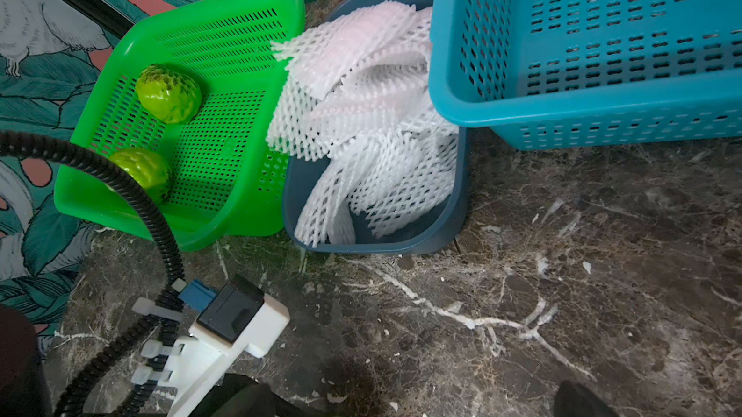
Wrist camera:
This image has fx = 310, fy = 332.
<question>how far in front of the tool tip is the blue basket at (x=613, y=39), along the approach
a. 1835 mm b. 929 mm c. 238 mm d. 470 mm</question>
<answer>c</answer>
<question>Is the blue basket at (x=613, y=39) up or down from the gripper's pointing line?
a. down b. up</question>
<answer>b</answer>
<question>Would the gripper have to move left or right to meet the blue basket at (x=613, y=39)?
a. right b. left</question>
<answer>a</answer>
